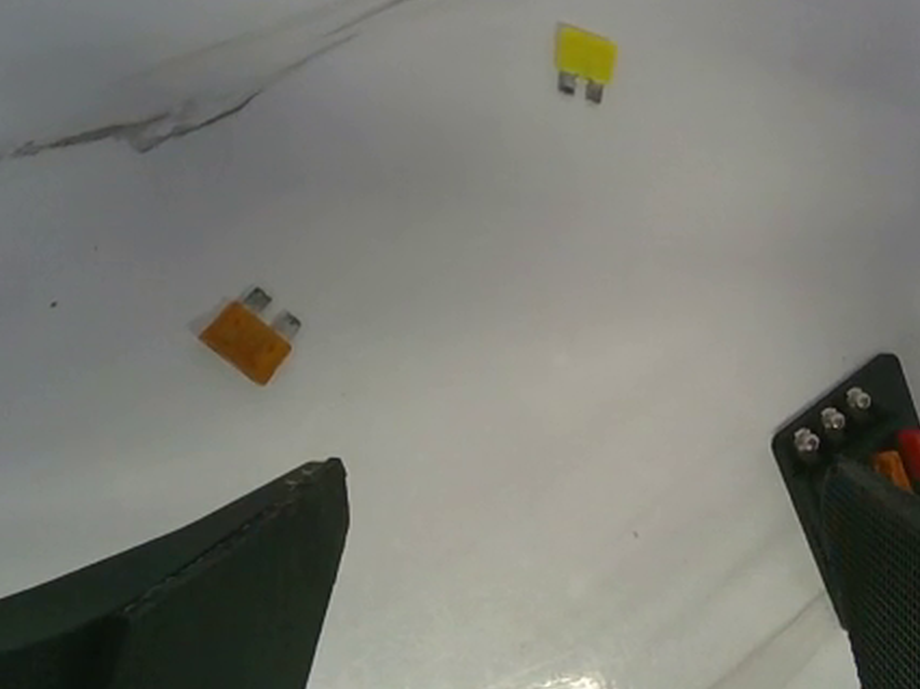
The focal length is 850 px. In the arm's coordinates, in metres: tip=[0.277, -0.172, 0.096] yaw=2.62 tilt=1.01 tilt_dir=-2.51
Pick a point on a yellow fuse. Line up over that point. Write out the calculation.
Yellow fuse: at (586, 57)
Spot straight below the gripper: (380, 438)
Error right in the image ≈ 0.063 m
Error up in the image ≈ 0.113 m
Image right, in the arm's axes = (cos(yaw), sin(yaw)) = (cos(2.62), sin(2.62)) = (-0.867, 0.498)
Image up, in the arm's axes = (-sin(yaw), cos(yaw)) = (-0.498, -0.867)
Move = error right * image right + error up * image up = 0.063 * (-0.867, 0.498) + 0.113 * (-0.498, -0.867) = (-0.111, -0.067) m
New position = tip + move = (0.277, -0.172) + (-0.111, -0.067) = (0.166, -0.239) m
Distance to move = sqrt((-0.111)^2 + (-0.067)^2) = 0.130 m
Lined up to begin with (within 0.02 m)? 0.130 >= 0.02, so no
